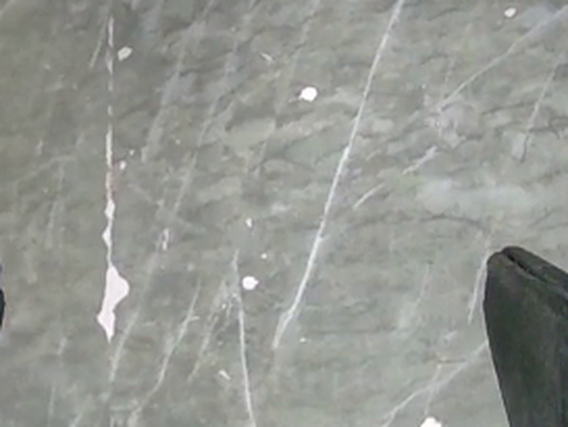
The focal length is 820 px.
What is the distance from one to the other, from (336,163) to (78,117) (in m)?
0.155

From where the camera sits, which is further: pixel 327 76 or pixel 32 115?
pixel 32 115

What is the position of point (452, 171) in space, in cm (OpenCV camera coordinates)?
(7.3, -1.8, 35.6)

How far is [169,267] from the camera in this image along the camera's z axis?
16.43 inches

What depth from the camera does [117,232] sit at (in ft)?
1.417

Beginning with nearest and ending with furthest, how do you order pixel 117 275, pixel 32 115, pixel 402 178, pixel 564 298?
pixel 564 298 → pixel 402 178 → pixel 117 275 → pixel 32 115

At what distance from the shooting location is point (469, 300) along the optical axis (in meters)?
0.352

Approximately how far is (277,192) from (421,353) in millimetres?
99

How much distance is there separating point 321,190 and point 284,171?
0.070 feet

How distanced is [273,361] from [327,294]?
4.2 cm

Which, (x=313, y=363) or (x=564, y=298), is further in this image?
(x=313, y=363)

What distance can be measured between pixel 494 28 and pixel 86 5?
8.85 inches

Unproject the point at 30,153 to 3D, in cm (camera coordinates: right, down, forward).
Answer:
(-14.4, -3.4, 45.9)

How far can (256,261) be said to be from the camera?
39.6cm

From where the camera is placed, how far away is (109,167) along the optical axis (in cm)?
43.5

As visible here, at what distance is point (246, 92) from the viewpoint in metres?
0.400

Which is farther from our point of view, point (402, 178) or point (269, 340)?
point (269, 340)

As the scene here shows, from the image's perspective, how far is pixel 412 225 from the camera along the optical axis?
14.28 inches

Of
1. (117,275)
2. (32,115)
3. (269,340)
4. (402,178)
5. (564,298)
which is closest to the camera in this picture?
(564,298)

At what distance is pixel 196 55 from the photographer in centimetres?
41.3

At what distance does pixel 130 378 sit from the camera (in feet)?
1.399

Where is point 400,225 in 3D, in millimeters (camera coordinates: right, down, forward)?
(51, 5, 365)

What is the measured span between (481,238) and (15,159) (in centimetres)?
26.6
